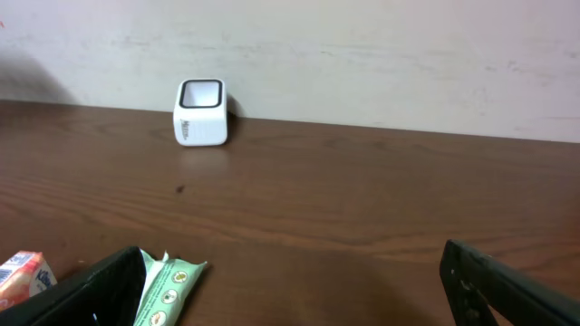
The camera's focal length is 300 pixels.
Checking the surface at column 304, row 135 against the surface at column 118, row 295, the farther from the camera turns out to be the surface at column 304, row 135.
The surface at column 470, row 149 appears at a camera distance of 52 centimetres.
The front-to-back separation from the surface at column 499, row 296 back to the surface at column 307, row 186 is 34 centimetres.
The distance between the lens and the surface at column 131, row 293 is 9 centimetres.
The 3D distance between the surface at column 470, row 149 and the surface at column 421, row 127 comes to 10 centimetres.
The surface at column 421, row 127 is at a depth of 58 centimetres.
